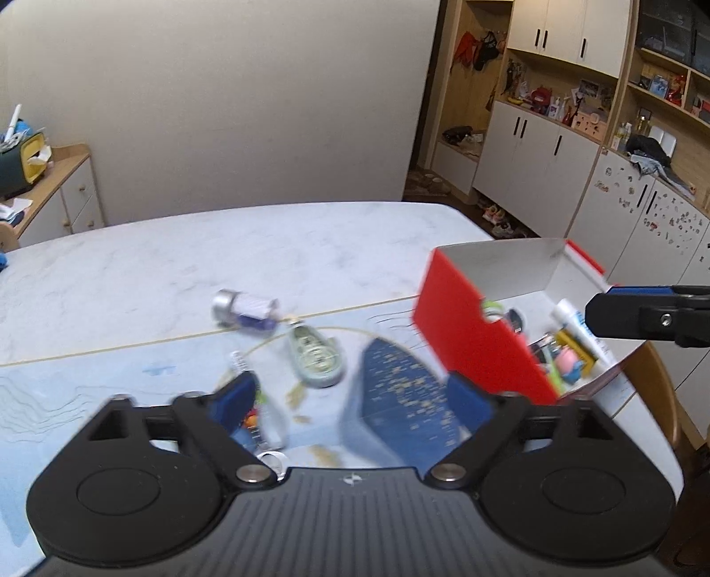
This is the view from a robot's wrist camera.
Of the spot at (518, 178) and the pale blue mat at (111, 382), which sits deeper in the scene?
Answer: the spot at (518, 178)
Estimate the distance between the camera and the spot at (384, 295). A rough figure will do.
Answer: It's 0.45 metres away.
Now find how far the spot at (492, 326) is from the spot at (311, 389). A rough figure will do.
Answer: 0.18 metres or so.
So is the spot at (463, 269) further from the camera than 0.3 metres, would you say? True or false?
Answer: true
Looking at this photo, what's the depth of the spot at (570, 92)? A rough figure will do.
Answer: Around 1.71 metres.
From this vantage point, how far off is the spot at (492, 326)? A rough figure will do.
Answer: 0.28 metres or so.
